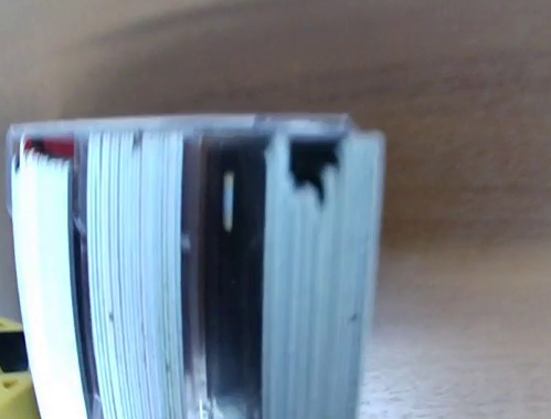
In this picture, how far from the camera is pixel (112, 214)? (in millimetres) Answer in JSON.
{"result_mm": 99}
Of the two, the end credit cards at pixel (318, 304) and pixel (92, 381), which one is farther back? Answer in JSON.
{"result": "pixel (92, 381)"}
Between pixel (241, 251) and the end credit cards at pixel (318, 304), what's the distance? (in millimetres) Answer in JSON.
{"result_mm": 17}
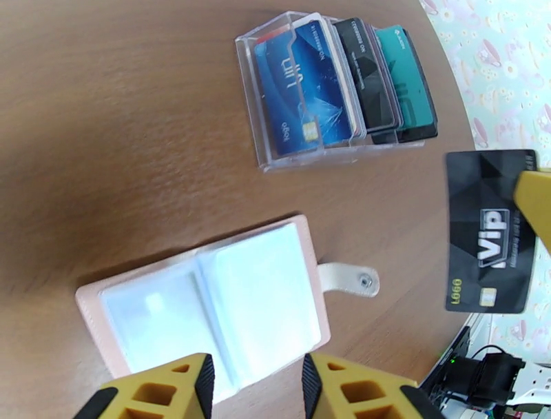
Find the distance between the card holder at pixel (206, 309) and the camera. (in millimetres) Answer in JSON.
{"result_mm": 168}
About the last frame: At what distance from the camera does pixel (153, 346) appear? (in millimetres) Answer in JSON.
{"result_mm": 150}
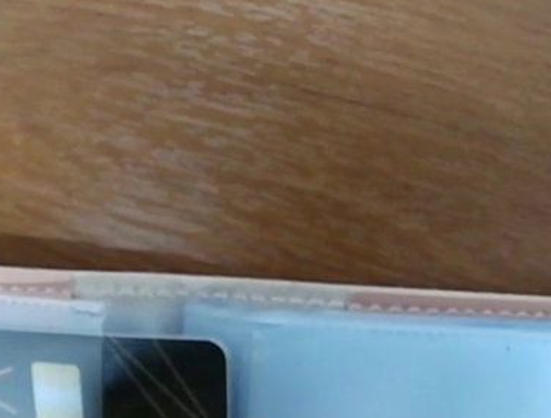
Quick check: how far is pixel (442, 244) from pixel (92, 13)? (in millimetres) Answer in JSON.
{"result_mm": 69}
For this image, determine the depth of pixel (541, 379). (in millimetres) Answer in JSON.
{"result_mm": 95}
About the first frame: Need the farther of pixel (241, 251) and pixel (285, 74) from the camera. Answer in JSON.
{"result": "pixel (285, 74)"}
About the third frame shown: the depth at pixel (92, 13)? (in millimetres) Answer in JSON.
{"result_mm": 99}
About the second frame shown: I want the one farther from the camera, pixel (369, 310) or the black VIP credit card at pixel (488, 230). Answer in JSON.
{"result": "pixel (369, 310)"}
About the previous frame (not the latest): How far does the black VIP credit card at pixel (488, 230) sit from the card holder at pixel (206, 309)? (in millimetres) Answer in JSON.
{"result_mm": 165}
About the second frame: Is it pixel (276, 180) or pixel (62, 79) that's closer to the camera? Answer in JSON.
{"result": "pixel (62, 79)"}
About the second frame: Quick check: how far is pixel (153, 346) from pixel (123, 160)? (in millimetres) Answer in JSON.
{"result_mm": 109}
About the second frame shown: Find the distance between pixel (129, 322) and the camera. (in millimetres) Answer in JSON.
{"result_mm": 145}
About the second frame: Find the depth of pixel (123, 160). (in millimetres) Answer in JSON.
{"result_mm": 148}
